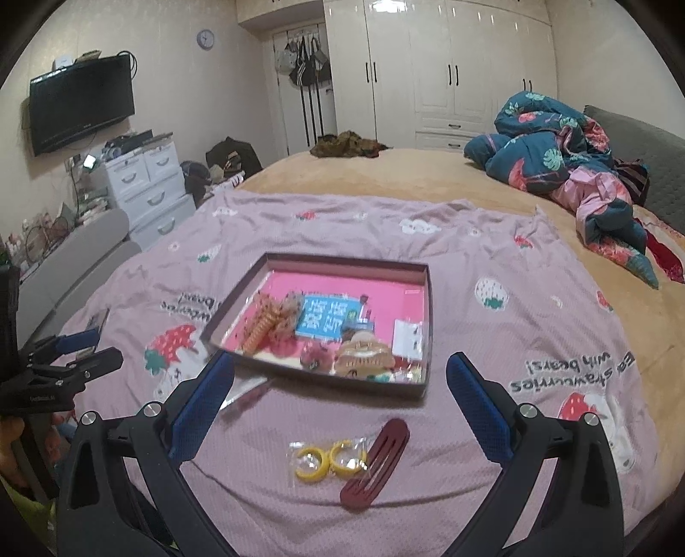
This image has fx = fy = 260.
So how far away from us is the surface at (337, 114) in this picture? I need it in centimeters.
about 229.5 cm
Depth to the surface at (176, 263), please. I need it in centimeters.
about 54.2 cm
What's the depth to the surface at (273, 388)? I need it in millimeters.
about 300 mm
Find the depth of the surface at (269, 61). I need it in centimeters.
about 239.1 cm
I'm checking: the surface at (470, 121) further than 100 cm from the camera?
yes
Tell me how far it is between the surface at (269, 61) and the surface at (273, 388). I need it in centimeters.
about 371.7 cm
